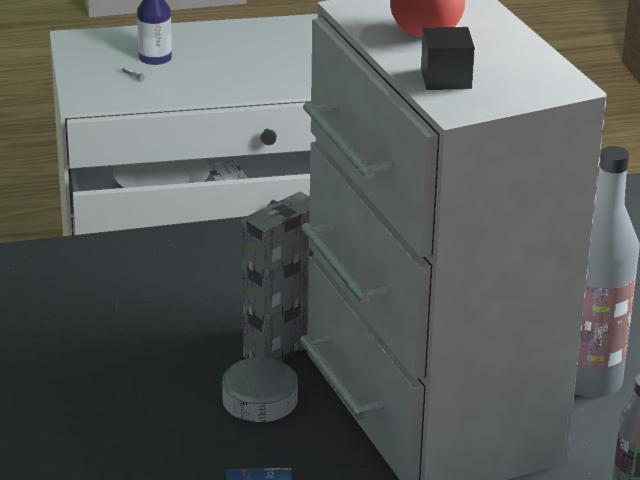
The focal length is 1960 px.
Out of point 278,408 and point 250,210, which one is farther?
point 250,210

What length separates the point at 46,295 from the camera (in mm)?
2399

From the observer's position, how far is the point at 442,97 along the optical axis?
1.891 m

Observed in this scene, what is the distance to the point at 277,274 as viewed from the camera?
7.282 ft

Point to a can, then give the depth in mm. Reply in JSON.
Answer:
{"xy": [259, 390], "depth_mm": 2186}

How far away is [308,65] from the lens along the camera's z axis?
335.6 centimetres

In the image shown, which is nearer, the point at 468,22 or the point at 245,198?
the point at 468,22

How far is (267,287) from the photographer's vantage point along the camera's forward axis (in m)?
2.217

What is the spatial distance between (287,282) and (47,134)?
1.971 m

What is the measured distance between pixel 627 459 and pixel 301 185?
1308mm

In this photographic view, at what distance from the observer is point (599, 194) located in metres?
2.132

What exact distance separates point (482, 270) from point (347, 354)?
27.2 cm

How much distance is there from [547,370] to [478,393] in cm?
8.1

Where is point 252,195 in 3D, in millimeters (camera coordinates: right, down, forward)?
(-112, -74, 3245)

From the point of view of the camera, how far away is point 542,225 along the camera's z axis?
1.949 m

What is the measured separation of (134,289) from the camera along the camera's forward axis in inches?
94.99

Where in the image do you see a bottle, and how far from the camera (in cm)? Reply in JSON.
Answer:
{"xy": [608, 283], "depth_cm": 215.8}

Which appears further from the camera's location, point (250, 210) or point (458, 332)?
point (250, 210)

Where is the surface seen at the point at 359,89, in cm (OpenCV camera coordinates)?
(4.0, -15.2, 197.5)
